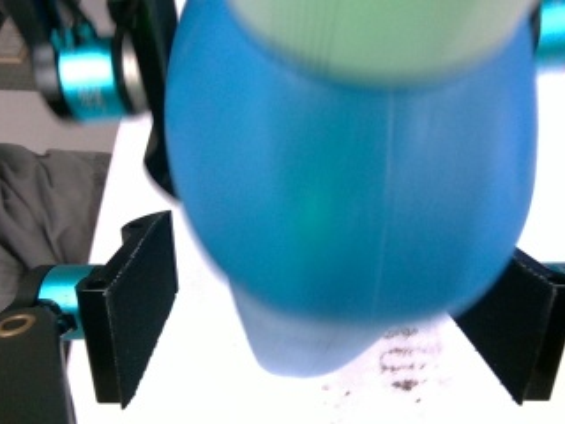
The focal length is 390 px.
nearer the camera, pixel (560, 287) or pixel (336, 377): pixel (560, 287)
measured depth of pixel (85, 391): 0.260 m
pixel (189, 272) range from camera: 0.299 m
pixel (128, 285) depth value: 0.072 m
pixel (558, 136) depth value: 0.354 m
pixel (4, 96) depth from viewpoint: 1.236 m
